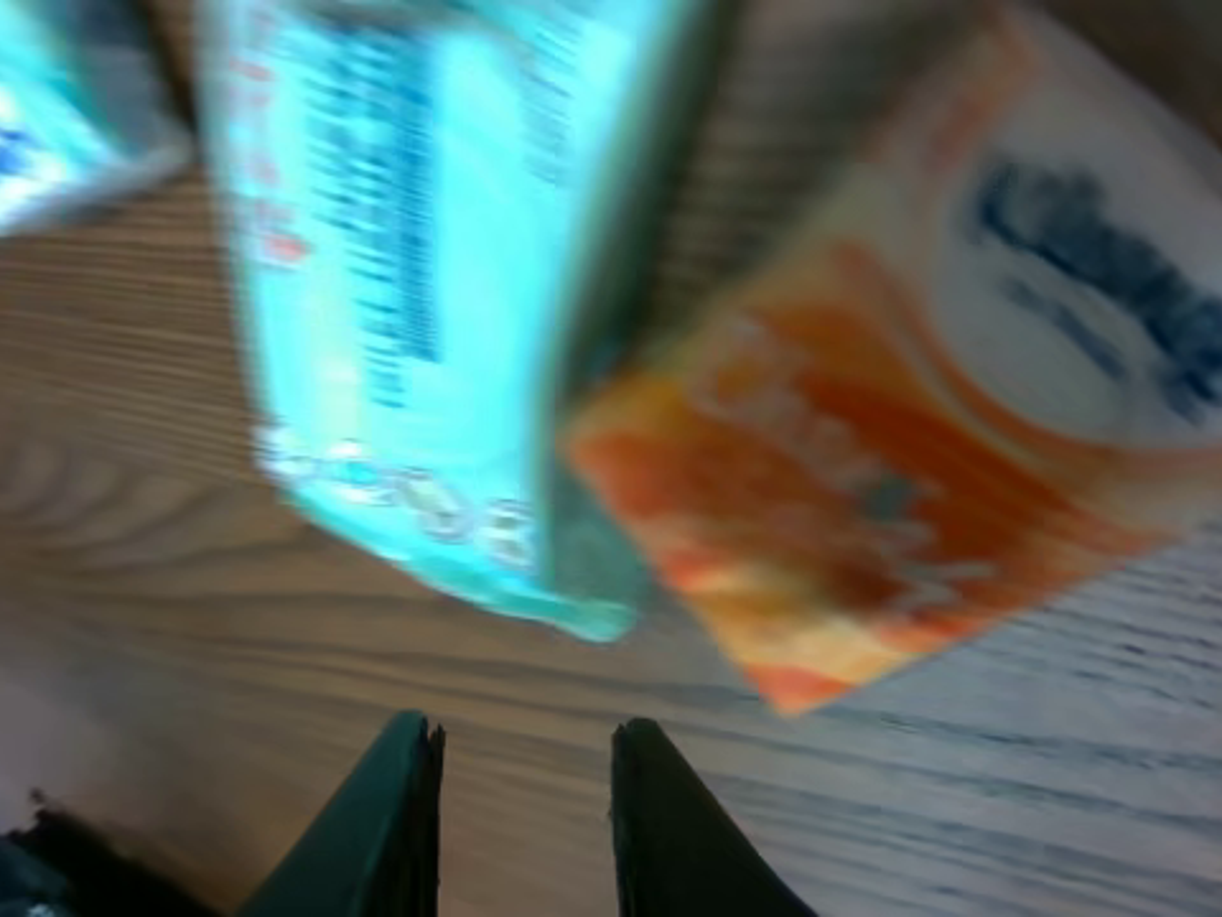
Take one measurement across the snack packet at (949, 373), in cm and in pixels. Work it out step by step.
Physical size ≈ 4.7 cm
Endpoints: (806, 220), (1123, 559)
Apparent size = √((1123 - 806)² + (559 - 220)²) = 464 px
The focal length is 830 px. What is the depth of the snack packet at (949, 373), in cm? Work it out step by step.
Depth = focal length · physical size / apparent size = 830 · 4.7 / 464 = 8.4 cm
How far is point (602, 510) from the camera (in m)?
0.123
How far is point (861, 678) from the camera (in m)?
0.104
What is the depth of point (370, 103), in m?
0.100
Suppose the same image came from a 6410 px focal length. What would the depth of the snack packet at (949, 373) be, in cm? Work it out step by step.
Depth = focal length · physical size / apparent size = 6410 · 4.7 / 464 = 64.9 cm
